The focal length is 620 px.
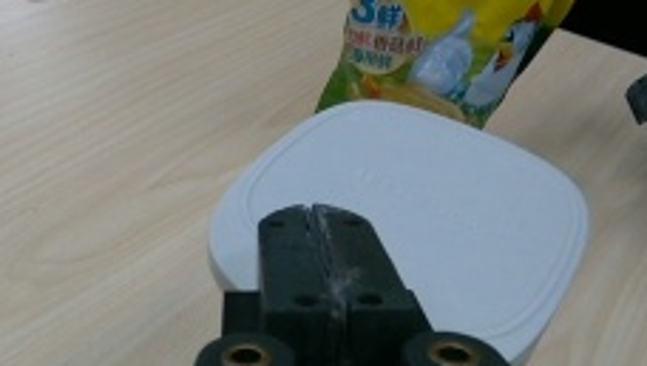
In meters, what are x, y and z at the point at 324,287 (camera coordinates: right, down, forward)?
(0.000, 0.015, 0.087)

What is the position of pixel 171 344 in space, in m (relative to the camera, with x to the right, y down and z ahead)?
(-0.061, 0.065, 0.240)

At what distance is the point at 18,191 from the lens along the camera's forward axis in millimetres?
296

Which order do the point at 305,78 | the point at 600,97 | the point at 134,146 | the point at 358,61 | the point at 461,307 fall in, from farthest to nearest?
the point at 600,97 → the point at 305,78 → the point at 134,146 → the point at 358,61 → the point at 461,307

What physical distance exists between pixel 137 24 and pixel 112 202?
205 millimetres

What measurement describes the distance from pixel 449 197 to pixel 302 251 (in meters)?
0.074

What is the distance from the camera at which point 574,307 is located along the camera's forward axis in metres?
0.288

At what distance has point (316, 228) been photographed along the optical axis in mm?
116

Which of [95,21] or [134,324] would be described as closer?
[134,324]

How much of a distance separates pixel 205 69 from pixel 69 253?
185mm

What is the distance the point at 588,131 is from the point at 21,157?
34.3 centimetres

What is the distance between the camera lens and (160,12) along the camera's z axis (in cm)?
47.6

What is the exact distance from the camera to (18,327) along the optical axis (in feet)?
0.767

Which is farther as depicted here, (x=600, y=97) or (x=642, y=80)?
(x=600, y=97)

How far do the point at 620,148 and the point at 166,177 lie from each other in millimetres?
279

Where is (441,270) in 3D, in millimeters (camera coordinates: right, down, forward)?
(25, 19, 134)

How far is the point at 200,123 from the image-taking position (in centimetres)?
36.3

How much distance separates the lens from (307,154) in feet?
0.558

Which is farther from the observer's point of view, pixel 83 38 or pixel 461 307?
pixel 83 38

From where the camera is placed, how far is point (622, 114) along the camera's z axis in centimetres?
43.5

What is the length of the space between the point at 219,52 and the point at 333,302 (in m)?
0.377

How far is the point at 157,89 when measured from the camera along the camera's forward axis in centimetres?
38.7

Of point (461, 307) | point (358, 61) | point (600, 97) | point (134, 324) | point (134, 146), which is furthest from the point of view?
point (600, 97)
